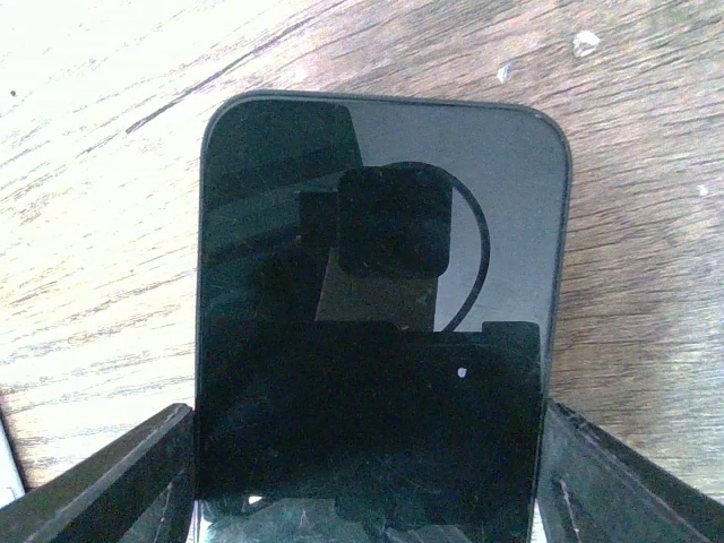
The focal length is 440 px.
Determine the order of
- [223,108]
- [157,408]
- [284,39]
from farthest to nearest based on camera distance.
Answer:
[157,408] → [284,39] → [223,108]

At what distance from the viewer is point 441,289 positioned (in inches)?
3.39

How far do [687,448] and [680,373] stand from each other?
0.054 feet

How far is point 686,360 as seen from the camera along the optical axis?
3.61 inches

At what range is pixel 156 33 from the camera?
13.9 cm

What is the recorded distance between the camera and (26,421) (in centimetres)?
19.6

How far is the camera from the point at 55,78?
0.160m

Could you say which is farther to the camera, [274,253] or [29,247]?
[29,247]

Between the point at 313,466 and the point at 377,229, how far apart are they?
0.050m

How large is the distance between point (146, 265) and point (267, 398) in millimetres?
90

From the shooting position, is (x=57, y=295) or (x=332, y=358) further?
(x=57, y=295)

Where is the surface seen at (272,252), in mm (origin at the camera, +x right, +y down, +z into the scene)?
(-17, -4, 86)

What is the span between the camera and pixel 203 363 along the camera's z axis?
0.088 meters

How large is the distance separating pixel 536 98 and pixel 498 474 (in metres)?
0.081

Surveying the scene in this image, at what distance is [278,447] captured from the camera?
0.089m

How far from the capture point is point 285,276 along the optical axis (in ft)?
0.283

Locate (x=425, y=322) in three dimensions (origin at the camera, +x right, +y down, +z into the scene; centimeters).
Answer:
(1.3, 1.0, 8.7)
